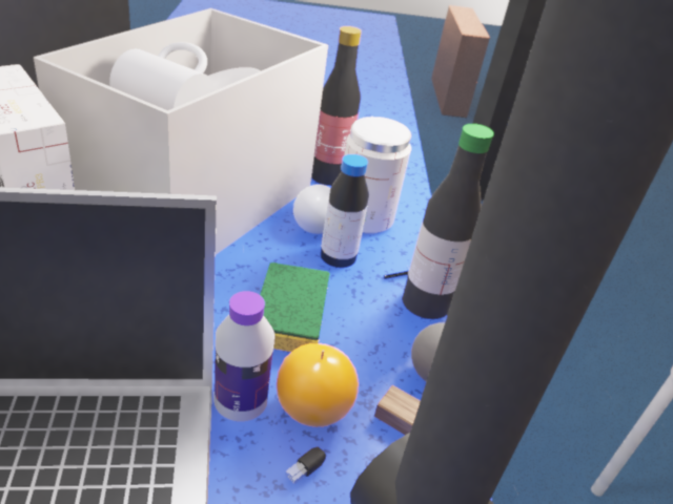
i need the depth for pixel (105,56)
A rough figure will do. around 730 mm
i need the depth for the plug at (306,464)
A rough figure will do. around 530 mm
i need the depth for the bottle at (243,359)
A rough figure will do. around 521 mm
i need the depth for pixel (146,232)
A rough figure will do. around 505 mm
i need the depth for pixel (309,424)
A rough figure will do. around 555 mm
i need the depth for pixel (209,348)
A rough figure will do. around 566 mm
How far back from the lens is the jar at (382,167)? A rough figure will do. around 783 mm
